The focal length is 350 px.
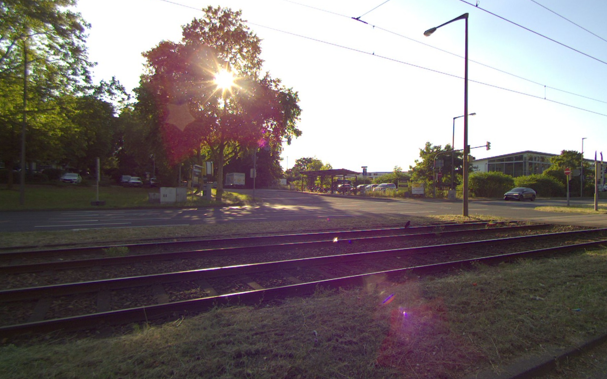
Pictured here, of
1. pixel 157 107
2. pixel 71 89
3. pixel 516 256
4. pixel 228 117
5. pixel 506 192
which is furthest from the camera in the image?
pixel 506 192

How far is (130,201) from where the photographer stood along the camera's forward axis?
83.1 ft

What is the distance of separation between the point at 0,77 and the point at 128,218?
1683cm

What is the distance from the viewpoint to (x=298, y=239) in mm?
10047

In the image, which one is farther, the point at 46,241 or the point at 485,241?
the point at 485,241

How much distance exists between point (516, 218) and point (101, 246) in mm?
16477

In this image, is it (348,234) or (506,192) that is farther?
(506,192)

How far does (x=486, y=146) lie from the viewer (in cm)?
3668

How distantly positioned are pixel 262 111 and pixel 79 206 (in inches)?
729

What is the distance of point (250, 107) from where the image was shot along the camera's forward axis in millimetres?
36167

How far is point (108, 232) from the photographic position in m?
9.32

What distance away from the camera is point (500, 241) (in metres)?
9.90

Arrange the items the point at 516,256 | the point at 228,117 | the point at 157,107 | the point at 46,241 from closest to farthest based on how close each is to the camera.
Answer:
the point at 516,256, the point at 46,241, the point at 157,107, the point at 228,117

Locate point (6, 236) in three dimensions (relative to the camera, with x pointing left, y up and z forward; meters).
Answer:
(7.14, -1.08, 8.40)

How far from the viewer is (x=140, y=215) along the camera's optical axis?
54.2 ft

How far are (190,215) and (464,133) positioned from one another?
1398cm

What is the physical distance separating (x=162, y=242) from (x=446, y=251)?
274 inches

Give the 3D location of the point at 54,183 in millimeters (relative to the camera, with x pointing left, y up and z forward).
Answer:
(29044, 651, 40622)

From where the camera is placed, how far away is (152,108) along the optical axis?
35.2m

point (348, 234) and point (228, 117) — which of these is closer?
point (348, 234)

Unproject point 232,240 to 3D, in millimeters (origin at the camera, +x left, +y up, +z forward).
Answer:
(1931, -1337, 9555)

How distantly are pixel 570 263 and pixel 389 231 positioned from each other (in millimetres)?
5995

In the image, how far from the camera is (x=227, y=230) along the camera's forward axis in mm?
10509
